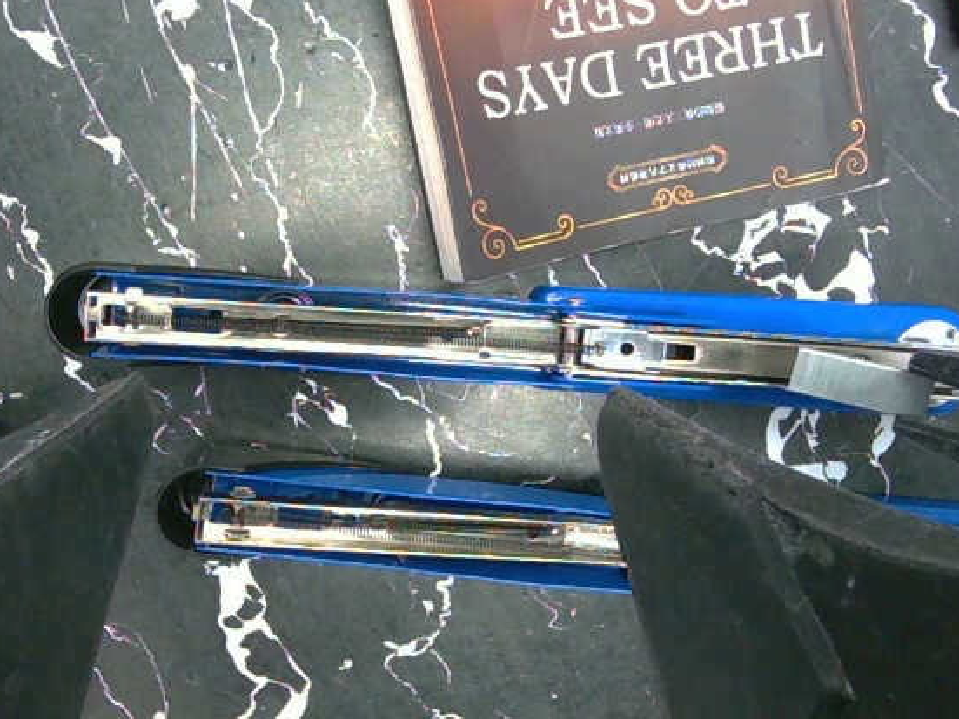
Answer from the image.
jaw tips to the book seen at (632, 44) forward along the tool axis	0.119 metres.
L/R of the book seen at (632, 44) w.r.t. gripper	Right.
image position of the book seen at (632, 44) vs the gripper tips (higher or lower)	Higher.
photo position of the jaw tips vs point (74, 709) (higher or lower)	Higher.
